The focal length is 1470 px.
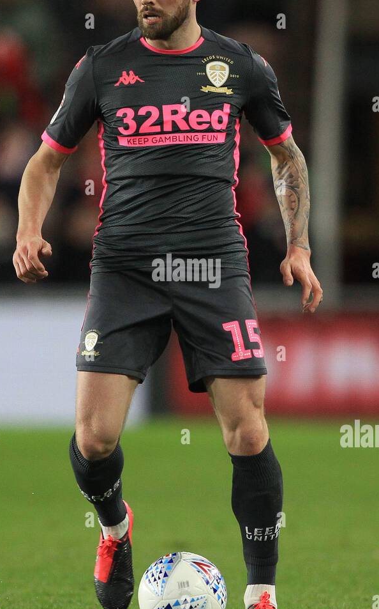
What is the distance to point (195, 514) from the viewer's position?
9300mm

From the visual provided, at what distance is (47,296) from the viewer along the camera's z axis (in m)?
14.3

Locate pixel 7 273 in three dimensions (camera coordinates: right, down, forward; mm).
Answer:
(-1847, -311, 14870)

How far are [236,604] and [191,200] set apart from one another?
1.88 m

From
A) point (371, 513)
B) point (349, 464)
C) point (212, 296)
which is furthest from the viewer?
point (349, 464)

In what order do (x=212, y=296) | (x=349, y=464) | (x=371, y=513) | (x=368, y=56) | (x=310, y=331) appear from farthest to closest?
(x=368, y=56) → (x=310, y=331) → (x=349, y=464) → (x=371, y=513) → (x=212, y=296)

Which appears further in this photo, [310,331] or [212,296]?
[310,331]

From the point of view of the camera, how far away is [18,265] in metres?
5.69

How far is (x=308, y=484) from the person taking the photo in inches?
420

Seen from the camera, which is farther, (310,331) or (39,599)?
(310,331)

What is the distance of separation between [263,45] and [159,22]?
10821mm

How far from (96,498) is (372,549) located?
8.70ft

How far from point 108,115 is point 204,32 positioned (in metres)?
0.52

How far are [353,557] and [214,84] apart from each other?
309 cm

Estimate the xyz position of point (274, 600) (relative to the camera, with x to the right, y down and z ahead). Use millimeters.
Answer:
(329, 1143, 5679)

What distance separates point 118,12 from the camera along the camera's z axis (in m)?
16.4

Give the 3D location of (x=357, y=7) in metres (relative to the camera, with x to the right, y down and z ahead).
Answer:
(2.00, -3.53, 17.46)

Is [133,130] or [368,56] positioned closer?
[133,130]

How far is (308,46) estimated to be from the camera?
1750cm

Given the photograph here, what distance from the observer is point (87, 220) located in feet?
48.0

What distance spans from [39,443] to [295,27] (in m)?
6.86

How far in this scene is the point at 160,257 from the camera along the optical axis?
18.6 ft

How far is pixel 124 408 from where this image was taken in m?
5.65
